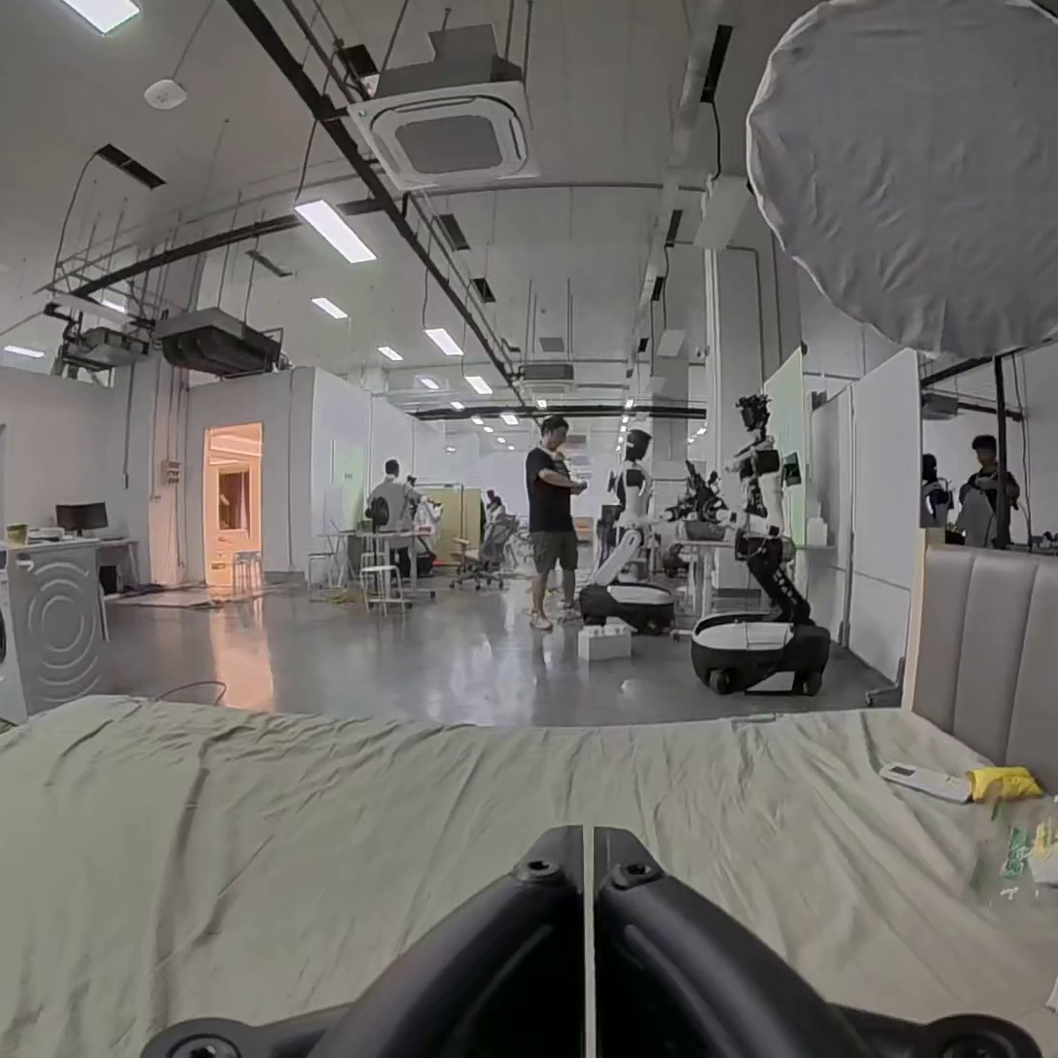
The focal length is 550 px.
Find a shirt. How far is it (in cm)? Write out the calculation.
Position in the image: (548, 505)
Edges: (548, 451), (551, 532)
Span in pixels = √((551 - 548)² + (532 - 451)²) = 81 px
Physical span ≈ 63.5 cm
Distance = focal length × physical span / span in pixels = 550 × 63.5 / 81 = 431.2 cm
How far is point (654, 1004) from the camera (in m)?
0.068
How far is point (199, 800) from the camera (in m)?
0.638
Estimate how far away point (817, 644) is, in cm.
261.0
